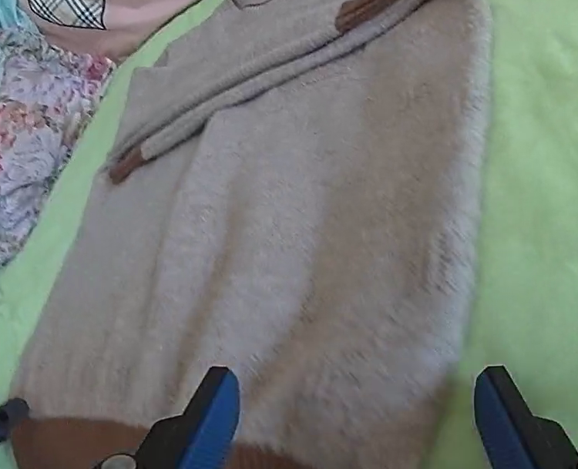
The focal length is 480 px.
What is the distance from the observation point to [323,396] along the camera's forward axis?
0.14 metres

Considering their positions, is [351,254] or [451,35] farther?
[451,35]

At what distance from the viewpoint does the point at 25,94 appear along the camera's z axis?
2.486 feet

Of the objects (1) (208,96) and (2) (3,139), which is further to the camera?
(2) (3,139)

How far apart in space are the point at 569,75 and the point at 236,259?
17.2cm

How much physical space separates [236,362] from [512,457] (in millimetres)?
128

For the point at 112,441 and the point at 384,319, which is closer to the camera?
the point at 384,319

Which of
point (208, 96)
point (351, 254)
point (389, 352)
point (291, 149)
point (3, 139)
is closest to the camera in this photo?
point (389, 352)

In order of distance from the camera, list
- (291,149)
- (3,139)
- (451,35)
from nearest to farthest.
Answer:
(451,35)
(291,149)
(3,139)

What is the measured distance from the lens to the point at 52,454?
280 millimetres

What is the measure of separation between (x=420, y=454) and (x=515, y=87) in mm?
146

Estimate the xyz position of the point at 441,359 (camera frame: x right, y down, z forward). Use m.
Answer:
(0.041, 0.034, 0.122)

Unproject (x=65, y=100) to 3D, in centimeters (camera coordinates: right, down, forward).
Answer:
(-42.9, -25.2, 79.9)

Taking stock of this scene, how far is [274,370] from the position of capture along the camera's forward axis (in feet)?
0.56

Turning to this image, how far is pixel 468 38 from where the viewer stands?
0.21 meters

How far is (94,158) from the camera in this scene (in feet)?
2.13

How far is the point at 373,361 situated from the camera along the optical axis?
135 mm

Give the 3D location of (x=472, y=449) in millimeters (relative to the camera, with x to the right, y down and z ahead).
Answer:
(46, 56, 106)

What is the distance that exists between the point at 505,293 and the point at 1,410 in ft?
1.19

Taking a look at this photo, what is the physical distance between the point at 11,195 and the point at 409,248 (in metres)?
0.76

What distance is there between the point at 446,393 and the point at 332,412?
36 mm

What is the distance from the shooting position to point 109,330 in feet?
0.97

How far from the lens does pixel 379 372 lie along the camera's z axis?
0.13 meters
